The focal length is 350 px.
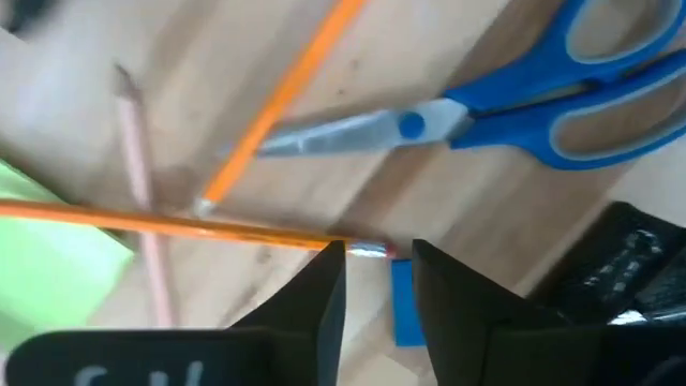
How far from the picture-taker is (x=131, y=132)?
13.7 cm

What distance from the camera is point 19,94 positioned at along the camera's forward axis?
5.36 inches

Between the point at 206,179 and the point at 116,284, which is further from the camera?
the point at 116,284

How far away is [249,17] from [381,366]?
16.3 cm

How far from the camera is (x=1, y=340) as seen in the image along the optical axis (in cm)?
17.1

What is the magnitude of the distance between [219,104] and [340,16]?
0.056 m

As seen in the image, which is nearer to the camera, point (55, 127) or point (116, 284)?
point (55, 127)

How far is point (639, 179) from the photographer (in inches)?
5.57

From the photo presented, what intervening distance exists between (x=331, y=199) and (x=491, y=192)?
0.066 metres

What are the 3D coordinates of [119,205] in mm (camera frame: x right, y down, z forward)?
(-97, 5, 147)

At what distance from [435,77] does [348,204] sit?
2.36 inches

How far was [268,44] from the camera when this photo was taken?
0.129m

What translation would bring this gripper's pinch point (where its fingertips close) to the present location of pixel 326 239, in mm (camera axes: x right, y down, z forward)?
(-19, 1, 40)

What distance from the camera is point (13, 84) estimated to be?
13.5cm

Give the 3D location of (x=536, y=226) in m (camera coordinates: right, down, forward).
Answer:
(0.080, 0.014, 0.147)

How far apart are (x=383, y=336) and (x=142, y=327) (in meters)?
0.119

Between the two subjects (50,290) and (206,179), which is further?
(50,290)

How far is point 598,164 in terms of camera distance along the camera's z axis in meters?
0.137

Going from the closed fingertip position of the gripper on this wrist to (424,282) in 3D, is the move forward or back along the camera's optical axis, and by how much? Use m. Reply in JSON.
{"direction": "back", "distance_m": 0.020}

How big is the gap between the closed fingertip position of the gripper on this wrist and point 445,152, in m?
0.055

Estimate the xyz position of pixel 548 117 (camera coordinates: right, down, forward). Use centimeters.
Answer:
(7.6, -2.9, 13.2)

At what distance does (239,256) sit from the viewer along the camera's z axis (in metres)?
0.156

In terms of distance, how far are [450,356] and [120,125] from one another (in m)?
0.144

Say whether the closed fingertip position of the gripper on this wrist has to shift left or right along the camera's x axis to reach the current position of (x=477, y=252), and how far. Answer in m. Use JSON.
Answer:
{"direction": "right", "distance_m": 0.045}

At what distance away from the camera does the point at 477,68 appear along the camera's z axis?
5.16 inches
